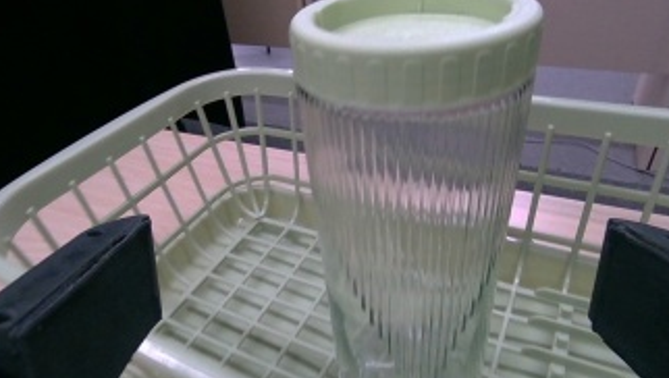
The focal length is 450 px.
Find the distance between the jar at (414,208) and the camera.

approx. 14.5 cm

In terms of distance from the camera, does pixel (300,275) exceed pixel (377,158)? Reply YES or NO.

YES

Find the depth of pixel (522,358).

approx. 27.9 cm

